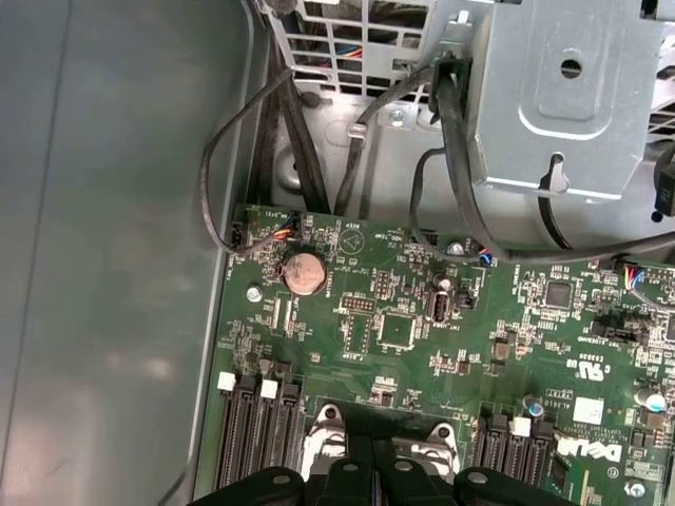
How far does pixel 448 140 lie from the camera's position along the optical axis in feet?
0.428

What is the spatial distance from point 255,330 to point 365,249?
0.223 ft

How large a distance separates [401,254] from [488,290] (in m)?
0.046

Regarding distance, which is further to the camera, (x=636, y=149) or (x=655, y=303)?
(x=655, y=303)

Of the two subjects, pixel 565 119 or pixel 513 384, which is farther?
pixel 513 384

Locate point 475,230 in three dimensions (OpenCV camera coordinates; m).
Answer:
(0.050, -0.010, 0.151)

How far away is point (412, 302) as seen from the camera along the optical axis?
0.204 meters

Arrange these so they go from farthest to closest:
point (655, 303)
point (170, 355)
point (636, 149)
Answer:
point (655, 303) → point (170, 355) → point (636, 149)

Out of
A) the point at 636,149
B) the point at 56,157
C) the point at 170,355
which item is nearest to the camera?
the point at 56,157

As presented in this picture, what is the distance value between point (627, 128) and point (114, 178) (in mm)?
145

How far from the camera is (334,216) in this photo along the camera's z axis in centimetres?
20.6

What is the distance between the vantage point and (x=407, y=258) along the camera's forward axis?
20.4 cm

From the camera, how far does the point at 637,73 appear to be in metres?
0.118

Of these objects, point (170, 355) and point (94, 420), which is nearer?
point (94, 420)

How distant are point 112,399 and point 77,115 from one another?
0.084 m

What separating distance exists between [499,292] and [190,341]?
0.146 meters

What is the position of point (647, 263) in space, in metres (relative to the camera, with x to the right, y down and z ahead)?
(0.148, 0.002, 0.197)

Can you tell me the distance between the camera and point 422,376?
0.667ft

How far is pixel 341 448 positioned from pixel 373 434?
0.059ft

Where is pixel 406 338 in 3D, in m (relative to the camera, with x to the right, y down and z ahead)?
(0.034, 0.039, 0.204)

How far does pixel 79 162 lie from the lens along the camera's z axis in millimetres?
99

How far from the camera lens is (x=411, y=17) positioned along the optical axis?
13.8 centimetres

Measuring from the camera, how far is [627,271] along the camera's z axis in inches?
7.05
